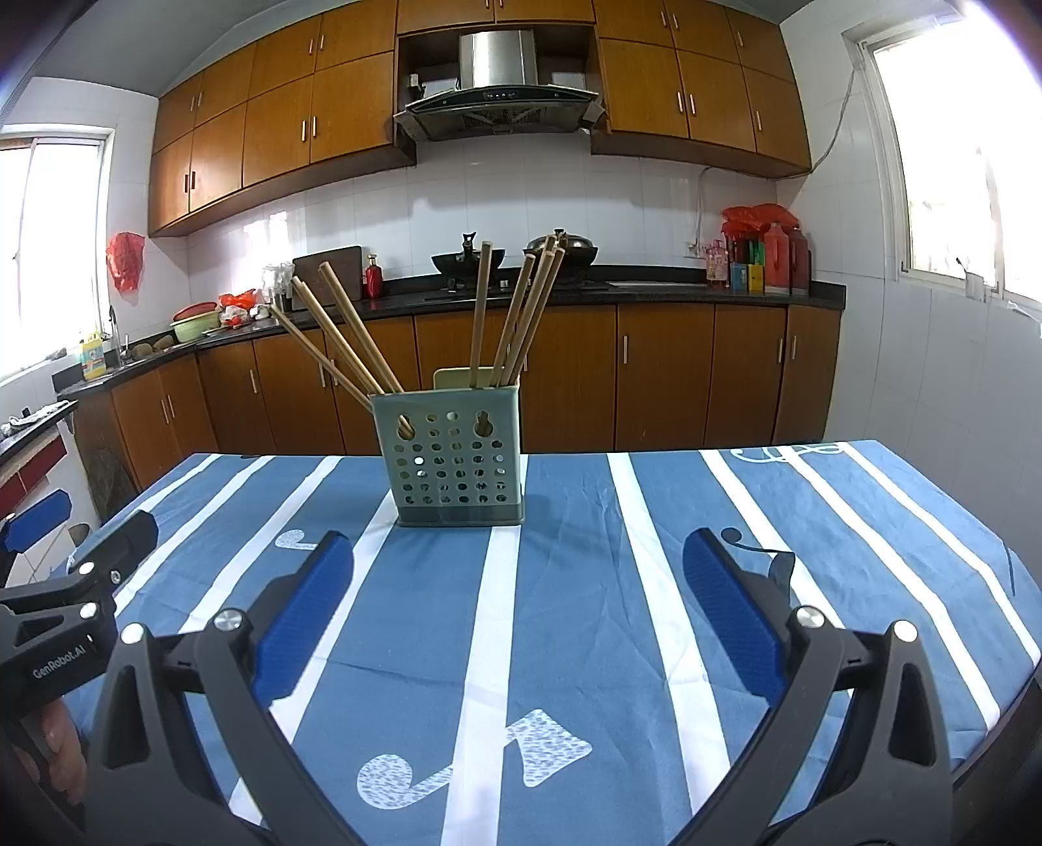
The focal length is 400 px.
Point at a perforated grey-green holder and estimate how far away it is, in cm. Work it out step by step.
Pixel: (454, 474)
Edges: (442, 369), (450, 525)
Span in the image = √((450 - 442)² + (525 - 369)²) = 156 px
Actual span ≈ 15.6 cm
Depth = focal length × actual span / span in the image = 400 × 15.6 / 156 = 40.0 cm
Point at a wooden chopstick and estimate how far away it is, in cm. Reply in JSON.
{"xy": [396, 386], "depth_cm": 33.5}
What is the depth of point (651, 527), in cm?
37.2
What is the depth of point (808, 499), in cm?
38.1
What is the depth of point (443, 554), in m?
0.351
